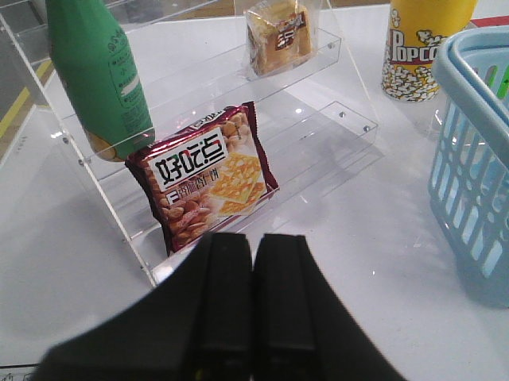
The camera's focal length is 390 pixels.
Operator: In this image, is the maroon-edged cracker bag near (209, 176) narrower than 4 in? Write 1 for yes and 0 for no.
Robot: 0
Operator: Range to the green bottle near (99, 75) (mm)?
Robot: 330
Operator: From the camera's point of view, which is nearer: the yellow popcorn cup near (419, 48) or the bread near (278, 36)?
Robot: bread
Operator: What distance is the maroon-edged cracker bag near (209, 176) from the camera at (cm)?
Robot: 40.0
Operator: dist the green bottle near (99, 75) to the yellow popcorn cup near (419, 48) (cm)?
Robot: 42.2
